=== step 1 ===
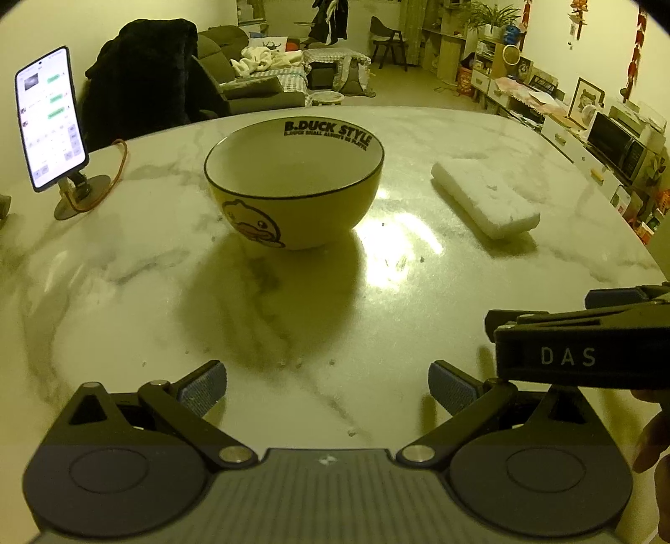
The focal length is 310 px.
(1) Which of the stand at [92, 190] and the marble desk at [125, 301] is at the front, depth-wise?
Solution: marble desk
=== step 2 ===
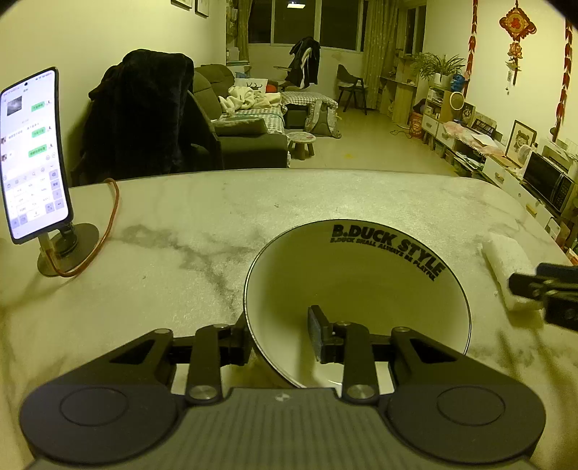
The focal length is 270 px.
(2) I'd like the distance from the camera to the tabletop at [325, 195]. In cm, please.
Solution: 32.2
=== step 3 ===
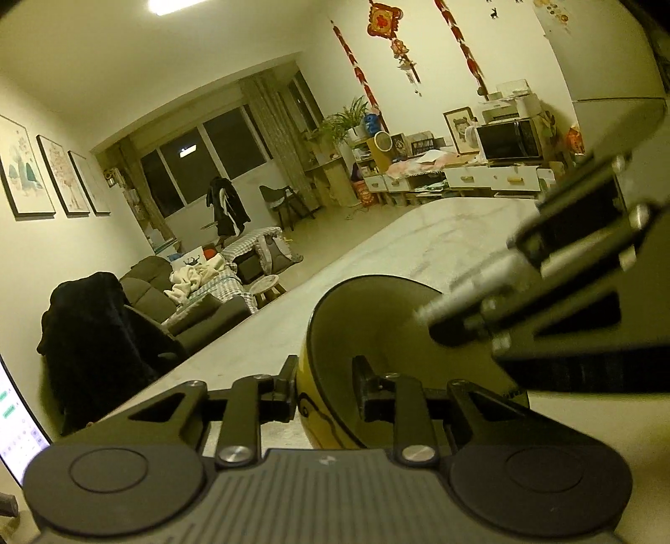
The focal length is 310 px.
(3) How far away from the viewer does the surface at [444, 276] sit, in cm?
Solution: 30.9
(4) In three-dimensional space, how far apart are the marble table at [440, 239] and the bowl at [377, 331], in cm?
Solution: 27.0
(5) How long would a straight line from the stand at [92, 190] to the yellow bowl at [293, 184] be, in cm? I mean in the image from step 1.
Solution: 28.0
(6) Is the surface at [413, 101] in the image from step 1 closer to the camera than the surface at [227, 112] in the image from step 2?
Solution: No
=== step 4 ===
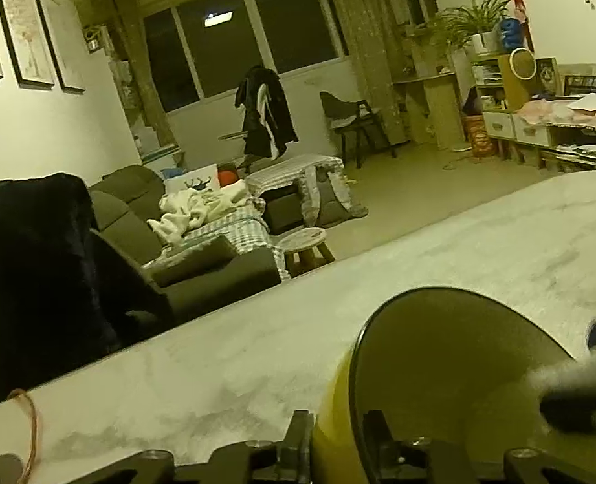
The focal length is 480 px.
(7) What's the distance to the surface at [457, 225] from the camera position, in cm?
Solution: 46.4
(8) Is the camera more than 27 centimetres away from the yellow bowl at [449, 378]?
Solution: No
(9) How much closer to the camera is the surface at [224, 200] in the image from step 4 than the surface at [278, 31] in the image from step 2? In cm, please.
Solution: 79.2
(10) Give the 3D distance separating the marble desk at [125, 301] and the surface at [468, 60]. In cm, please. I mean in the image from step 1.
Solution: 406.4
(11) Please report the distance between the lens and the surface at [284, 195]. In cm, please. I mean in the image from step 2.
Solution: 31.8
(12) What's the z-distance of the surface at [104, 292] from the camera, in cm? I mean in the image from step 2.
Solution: 19.7
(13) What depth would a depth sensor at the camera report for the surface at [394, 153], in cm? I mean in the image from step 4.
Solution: 463.9
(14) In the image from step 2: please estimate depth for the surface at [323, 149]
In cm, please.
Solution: 245.8
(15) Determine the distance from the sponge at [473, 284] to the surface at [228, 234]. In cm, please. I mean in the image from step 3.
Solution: 380.4
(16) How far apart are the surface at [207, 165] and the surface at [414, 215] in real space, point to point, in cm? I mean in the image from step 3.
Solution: 472.0
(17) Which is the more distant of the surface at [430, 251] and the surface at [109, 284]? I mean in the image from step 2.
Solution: surface at [109, 284]
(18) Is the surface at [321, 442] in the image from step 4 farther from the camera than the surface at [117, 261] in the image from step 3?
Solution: No
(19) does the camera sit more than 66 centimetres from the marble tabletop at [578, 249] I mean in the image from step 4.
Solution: No
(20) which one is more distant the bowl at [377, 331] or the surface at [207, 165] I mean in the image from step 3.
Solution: surface at [207, 165]
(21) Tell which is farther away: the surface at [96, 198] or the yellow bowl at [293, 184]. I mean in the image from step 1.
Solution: surface at [96, 198]
